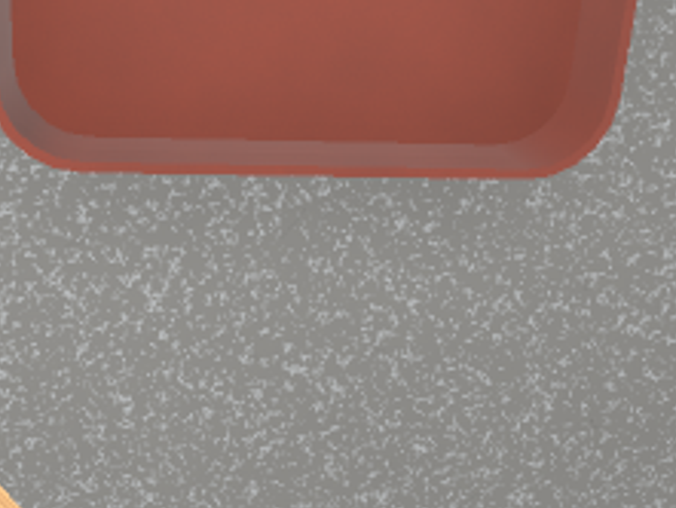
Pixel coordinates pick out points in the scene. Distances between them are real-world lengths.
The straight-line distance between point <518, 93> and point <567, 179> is 3 cm.
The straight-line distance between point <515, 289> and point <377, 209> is 5 cm.
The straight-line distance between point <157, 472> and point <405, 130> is 12 cm.
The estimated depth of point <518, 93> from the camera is 24 cm.
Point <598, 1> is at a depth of 23 cm.
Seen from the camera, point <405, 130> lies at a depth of 24 cm.
